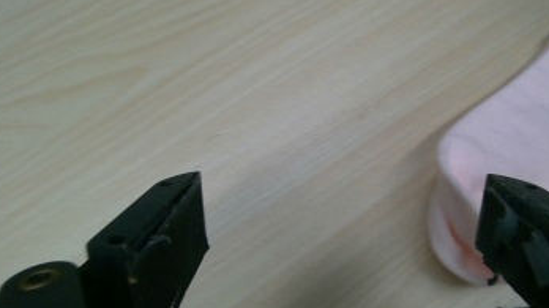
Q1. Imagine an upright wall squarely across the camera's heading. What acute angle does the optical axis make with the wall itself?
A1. 27 deg

